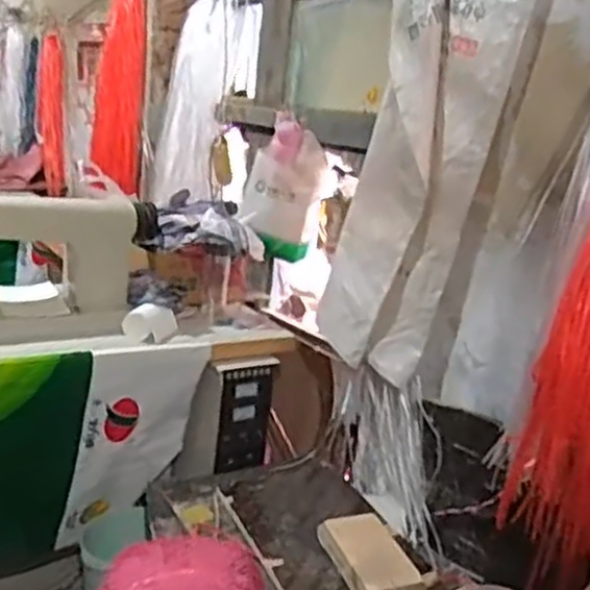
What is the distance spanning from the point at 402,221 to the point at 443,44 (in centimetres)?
35.9

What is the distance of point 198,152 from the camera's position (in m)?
2.313

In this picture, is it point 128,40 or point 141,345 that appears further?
point 128,40

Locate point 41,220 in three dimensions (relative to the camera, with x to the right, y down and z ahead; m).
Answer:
(-0.518, -0.154, 1.567)

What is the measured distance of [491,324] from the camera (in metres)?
1.388

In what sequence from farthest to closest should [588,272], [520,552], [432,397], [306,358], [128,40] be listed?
[128,40]
[306,358]
[432,397]
[520,552]
[588,272]

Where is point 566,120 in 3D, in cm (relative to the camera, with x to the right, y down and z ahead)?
(47.5, -30.6, 128.0)

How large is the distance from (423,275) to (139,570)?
2.448 ft

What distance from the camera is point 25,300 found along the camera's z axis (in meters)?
1.633

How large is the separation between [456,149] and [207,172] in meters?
1.070

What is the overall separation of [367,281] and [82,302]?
623 millimetres

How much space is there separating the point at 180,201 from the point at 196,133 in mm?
481

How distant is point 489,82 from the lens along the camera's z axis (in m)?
1.358

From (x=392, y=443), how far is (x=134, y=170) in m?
1.443

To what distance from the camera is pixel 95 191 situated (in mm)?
2165

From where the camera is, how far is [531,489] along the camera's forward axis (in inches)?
44.70

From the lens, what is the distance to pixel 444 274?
4.829 ft

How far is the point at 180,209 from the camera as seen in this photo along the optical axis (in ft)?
6.012

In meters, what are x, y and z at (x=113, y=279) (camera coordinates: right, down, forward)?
(-0.403, -0.035, 1.700)

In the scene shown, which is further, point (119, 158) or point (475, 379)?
point (119, 158)

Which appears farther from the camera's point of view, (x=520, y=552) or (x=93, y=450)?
(x=93, y=450)

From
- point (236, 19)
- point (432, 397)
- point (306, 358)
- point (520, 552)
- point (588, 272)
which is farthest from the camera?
point (236, 19)

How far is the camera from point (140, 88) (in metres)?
2.554
